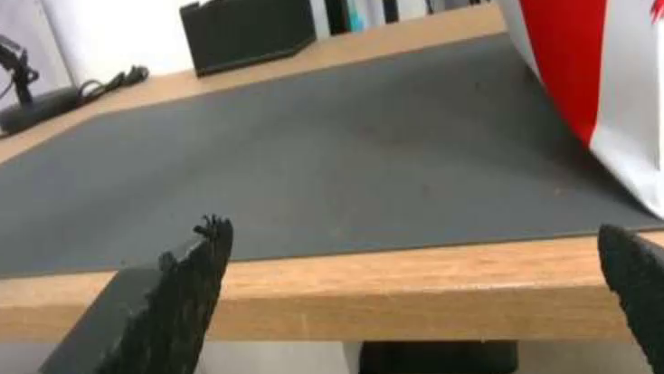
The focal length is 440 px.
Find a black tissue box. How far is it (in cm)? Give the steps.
Location: (260, 23)
Edge pixels: (188, 42), (311, 10)
Span in the image = sqrt((311 - 188)^2 + (42 - 10)^2) = 127 px
True span ≈ 22.5 cm
Distance from the camera = focal length * true span / span in the image = 440 * 22.5 / 127 = 78.0 cm
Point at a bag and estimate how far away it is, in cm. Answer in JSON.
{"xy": [661, 23], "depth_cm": 20.3}
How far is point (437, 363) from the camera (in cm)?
125.4
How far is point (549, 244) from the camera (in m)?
0.233
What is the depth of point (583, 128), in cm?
24.7
